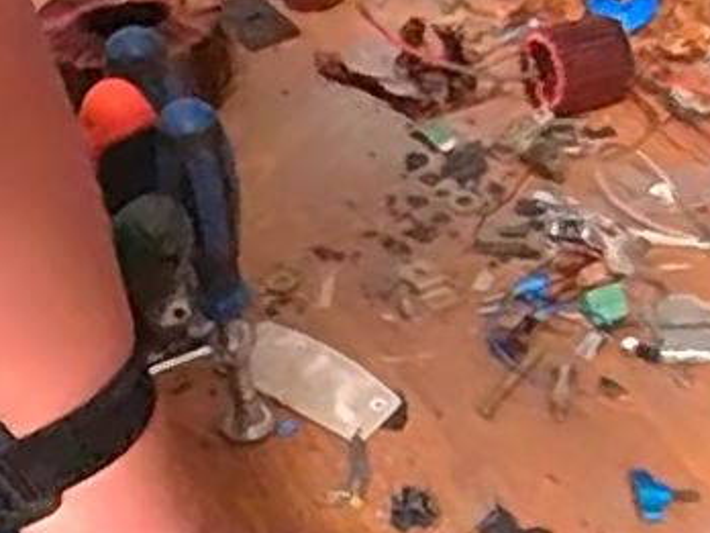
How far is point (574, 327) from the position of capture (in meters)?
0.638

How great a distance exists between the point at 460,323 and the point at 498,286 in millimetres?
36

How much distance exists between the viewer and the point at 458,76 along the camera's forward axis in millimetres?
801

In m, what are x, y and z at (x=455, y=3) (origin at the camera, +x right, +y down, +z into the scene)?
(0.078, -0.201, 0.916)

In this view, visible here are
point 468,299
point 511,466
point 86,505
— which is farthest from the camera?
point 468,299

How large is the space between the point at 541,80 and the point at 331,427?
30.1 centimetres

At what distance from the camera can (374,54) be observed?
0.872 m

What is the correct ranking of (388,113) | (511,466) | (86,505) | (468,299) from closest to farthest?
(86,505), (511,466), (468,299), (388,113)

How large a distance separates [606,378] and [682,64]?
0.988 ft

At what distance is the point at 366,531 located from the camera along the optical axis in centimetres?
55.5

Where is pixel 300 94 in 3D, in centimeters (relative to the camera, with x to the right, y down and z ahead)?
(-3.7, -11.9, 83.6)

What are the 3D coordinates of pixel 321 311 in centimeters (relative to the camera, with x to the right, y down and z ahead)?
(-1.8, 2.5, 66.9)

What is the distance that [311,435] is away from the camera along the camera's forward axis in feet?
1.963

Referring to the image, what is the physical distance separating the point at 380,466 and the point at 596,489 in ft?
0.341

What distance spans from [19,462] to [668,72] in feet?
1.954

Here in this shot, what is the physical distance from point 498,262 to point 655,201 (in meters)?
0.113

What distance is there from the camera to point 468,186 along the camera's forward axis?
742 mm

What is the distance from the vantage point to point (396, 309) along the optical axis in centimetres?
66.5

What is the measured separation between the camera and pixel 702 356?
0.615 metres

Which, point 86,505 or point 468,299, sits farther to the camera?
point 468,299

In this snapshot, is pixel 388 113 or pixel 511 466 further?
pixel 388 113

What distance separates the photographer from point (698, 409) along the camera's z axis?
60.0cm
